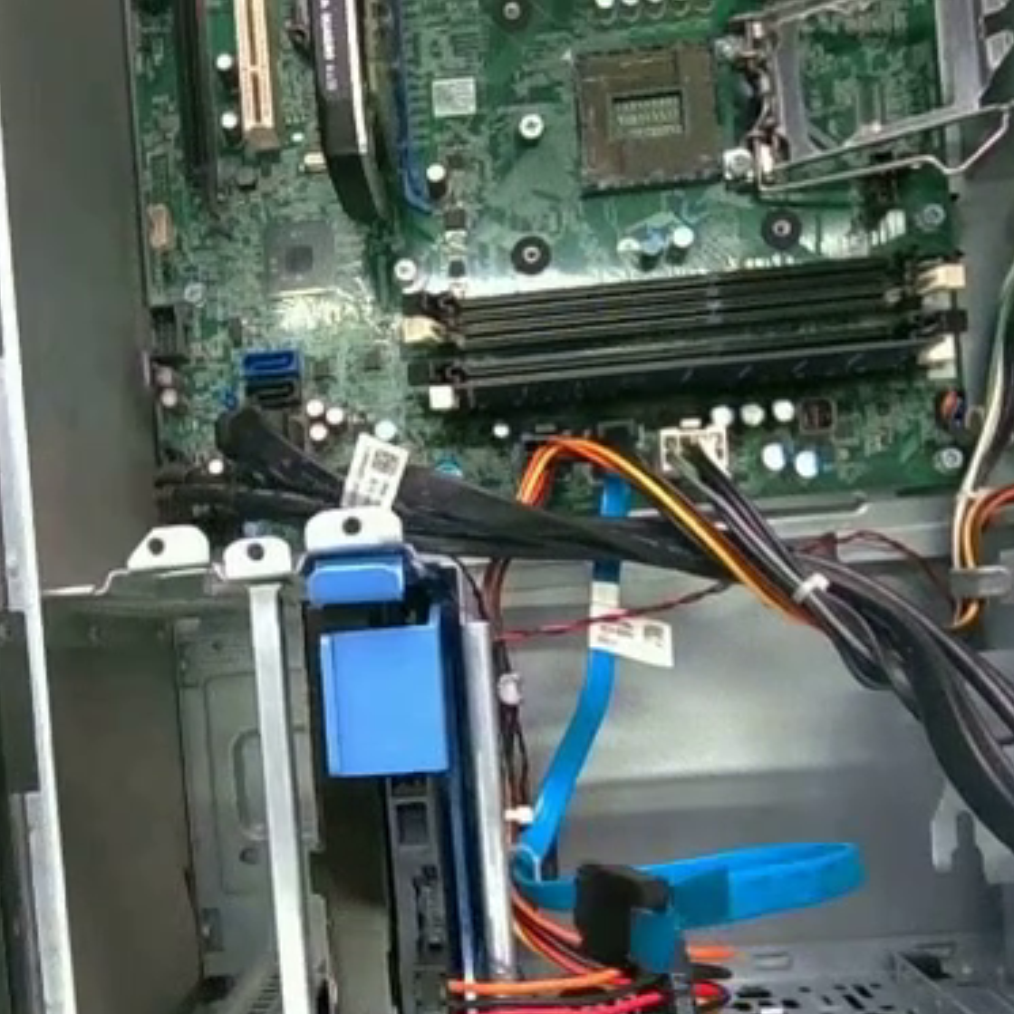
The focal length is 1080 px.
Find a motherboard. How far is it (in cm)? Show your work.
Pixel: (632, 186)
Endpoints: (145, 246), (955, 246)
Apparent span = 955 − 145 = 810 px
Physical span ≈ 24.6 cm
Depth = focal length × physical span ÷ apparent span = 1080 × 24.6 ÷ 810 = 32.8 cm
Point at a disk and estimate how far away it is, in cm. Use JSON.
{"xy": [381, 708], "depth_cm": 19.4}
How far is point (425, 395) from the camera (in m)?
0.331
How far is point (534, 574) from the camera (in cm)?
34.8
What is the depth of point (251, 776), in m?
0.354
